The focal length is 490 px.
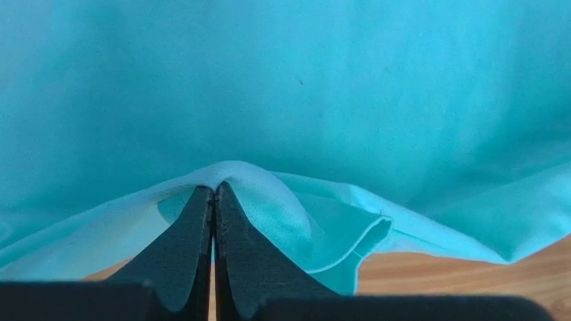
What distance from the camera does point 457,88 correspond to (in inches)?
14.55

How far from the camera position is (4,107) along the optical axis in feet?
0.772

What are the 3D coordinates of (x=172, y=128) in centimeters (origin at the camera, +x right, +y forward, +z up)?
(-6.6, 27.9, 1.9)

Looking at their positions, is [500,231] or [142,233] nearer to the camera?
[142,233]

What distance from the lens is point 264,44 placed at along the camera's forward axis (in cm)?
29.5

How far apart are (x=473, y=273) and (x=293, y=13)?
0.255 meters

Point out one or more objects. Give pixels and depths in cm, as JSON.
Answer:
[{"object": "cloth", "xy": [271, 23], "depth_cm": 29.4}]

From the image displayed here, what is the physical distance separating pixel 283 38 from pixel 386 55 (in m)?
0.077

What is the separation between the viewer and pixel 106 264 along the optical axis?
0.825 ft

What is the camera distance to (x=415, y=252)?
0.381m

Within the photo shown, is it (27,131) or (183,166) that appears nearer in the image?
(27,131)

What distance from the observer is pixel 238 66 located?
0.290m

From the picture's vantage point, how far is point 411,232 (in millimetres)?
344

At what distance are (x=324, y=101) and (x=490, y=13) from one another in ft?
0.483

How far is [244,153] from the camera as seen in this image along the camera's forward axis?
303 mm

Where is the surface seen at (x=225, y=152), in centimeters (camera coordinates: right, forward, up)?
(-3.7, 29.7, 0.5)

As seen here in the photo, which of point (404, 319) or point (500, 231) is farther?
point (500, 231)

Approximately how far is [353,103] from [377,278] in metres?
0.130
